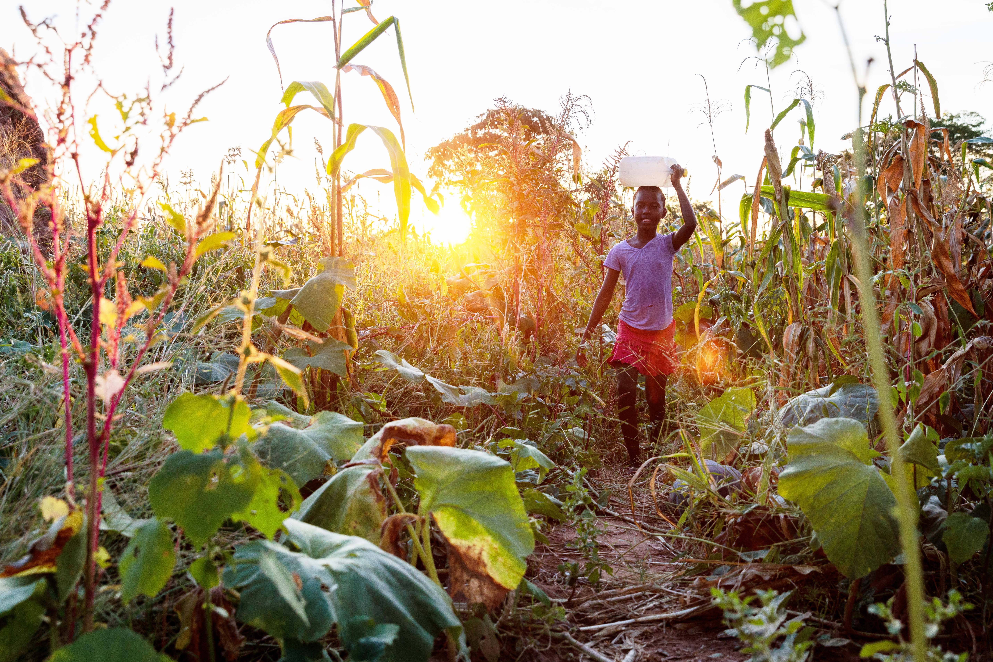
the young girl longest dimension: 143 cm
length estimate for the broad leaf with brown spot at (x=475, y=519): 32 cm
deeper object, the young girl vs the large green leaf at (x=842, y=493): the young girl
